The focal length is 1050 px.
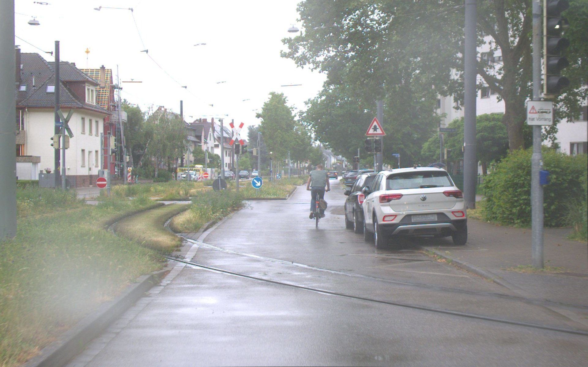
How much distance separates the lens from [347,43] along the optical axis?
43130 mm

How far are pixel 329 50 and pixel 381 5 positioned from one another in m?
5.19

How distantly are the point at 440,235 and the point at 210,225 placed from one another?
25.3ft

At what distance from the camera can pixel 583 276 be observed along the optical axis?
14000mm

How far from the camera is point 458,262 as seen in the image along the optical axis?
16918mm

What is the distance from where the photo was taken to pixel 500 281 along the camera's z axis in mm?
14071

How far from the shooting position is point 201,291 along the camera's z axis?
13.0 metres

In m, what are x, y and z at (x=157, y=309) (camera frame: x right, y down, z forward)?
(-1.46, 1.40, 11.35)

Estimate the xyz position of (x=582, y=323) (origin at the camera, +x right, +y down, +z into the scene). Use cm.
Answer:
(283, 139, 1026)

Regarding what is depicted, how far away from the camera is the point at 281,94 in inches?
2717

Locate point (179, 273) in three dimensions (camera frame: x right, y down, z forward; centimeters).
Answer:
(-165, 136, 1532)

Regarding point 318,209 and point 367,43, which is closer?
point 318,209

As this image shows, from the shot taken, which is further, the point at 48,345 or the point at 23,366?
the point at 48,345

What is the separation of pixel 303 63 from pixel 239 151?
10.9 metres

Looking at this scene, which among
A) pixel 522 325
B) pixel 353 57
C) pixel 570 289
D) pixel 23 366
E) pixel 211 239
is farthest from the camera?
pixel 353 57

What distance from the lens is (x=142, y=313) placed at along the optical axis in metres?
10.9

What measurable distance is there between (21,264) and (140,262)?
10.1ft

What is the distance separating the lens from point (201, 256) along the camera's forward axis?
17918mm

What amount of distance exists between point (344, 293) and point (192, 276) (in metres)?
2.79

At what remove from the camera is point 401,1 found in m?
39.7

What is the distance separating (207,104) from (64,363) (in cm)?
4816

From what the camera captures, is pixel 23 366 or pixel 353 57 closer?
pixel 23 366

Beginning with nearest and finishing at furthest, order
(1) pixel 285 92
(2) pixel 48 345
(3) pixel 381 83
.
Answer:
(2) pixel 48 345 < (3) pixel 381 83 < (1) pixel 285 92
